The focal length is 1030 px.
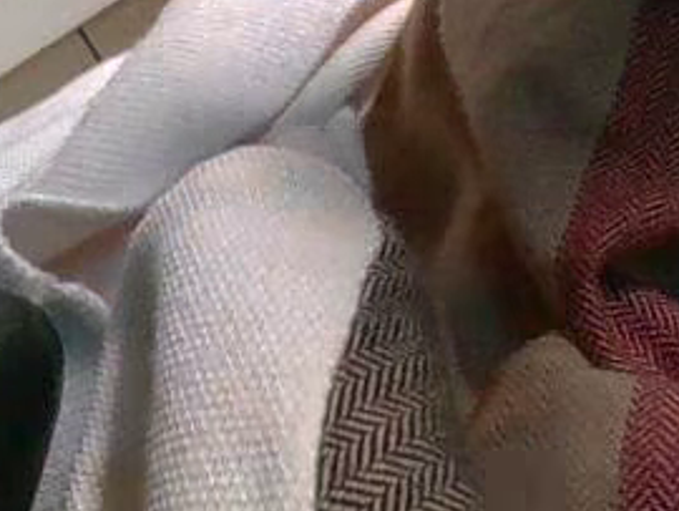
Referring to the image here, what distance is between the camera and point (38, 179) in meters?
0.113

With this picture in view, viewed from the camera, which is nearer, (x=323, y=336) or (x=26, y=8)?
(x=323, y=336)

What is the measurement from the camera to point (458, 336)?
0.095m

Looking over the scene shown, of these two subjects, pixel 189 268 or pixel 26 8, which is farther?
pixel 26 8

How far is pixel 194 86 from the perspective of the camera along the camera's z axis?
11.6 cm

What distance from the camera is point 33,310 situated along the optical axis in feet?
0.318

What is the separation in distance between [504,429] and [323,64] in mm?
59

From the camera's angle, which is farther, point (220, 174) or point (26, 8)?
point (26, 8)

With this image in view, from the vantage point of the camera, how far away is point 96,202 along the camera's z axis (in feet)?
0.362

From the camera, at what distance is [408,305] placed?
0.269 feet

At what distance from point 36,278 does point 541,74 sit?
55 millimetres

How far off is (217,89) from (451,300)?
0.131ft

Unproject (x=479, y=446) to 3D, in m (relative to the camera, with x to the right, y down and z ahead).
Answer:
(0.011, 0.015, 0.082)

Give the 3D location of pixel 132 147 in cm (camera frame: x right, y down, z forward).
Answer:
(-2.3, -1.2, 11.3)

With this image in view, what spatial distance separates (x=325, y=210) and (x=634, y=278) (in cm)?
2.8

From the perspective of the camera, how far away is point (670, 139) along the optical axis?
9.1 cm

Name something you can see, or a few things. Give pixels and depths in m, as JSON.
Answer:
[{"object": "brown-and-red checked garment", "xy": [665, 225], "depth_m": 0.089}]

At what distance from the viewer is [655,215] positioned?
0.089 meters
